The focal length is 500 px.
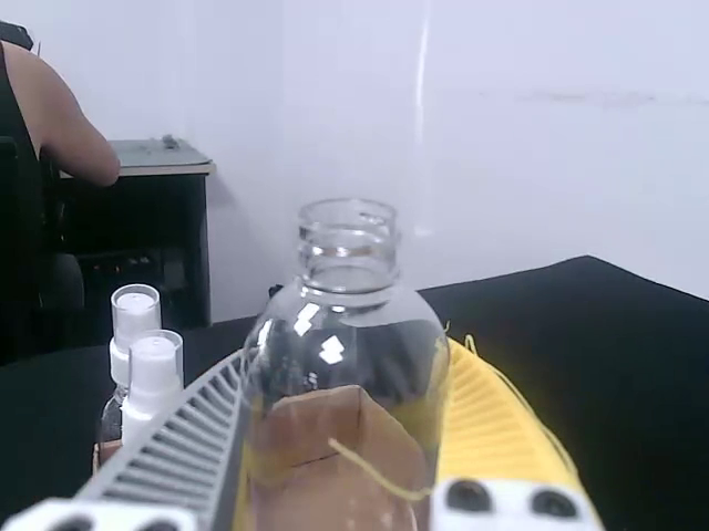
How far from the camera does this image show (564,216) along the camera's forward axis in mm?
872

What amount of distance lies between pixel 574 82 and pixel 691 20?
0.595ft

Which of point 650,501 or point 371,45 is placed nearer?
point 650,501

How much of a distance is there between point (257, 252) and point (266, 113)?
1.597 feet

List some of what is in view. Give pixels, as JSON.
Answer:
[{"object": "uncapped bottle", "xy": [346, 250]}]

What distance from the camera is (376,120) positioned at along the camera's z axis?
1246 millimetres

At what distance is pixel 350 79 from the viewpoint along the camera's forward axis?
1305 millimetres

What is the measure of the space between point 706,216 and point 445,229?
497 mm

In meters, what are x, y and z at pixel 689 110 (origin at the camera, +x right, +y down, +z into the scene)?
(0.476, -0.204, 0.688)

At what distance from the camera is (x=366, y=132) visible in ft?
4.227

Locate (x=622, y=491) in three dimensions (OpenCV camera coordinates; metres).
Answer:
(0.179, 0.149, 0.322)

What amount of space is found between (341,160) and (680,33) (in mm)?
858

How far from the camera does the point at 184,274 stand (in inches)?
65.99

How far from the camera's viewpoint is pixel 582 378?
44.6cm

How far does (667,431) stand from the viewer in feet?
1.254

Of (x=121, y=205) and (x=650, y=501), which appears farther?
(x=121, y=205)

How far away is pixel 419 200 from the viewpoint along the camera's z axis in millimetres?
1164

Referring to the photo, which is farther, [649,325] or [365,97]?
[365,97]
